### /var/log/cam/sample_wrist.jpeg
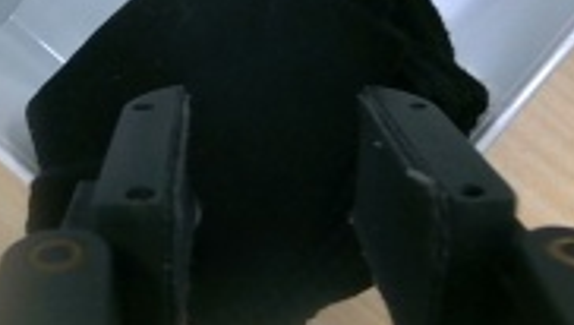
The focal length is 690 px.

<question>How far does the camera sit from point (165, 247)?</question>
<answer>Roughly 74mm from the viewpoint.</answer>
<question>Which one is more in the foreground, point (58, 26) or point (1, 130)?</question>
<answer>Point (1, 130) is nearer the lens.</answer>
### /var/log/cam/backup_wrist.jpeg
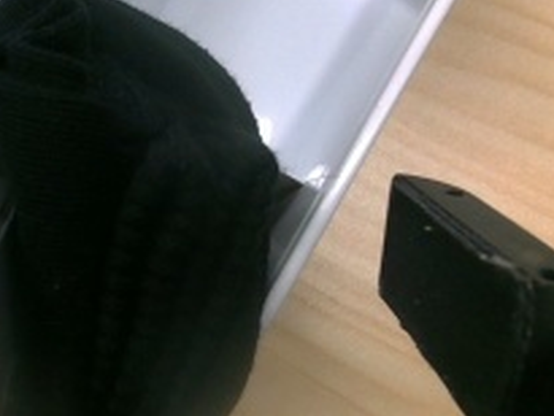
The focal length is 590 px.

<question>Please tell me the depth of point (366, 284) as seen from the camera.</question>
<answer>It's roughly 182mm from the lens.</answer>
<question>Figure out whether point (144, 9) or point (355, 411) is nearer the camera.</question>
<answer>Point (144, 9).</answer>
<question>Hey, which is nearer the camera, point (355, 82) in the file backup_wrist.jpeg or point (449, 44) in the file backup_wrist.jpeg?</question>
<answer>Point (355, 82) in the file backup_wrist.jpeg is in front.</answer>
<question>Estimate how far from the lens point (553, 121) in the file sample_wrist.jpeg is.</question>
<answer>233mm, roughly.</answer>
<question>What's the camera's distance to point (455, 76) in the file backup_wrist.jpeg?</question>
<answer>Somewhere near 187mm.</answer>
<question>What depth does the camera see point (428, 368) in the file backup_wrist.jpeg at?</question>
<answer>Approximately 184mm.</answer>
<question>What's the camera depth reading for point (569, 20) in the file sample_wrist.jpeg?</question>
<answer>I'd estimate 156mm.</answer>
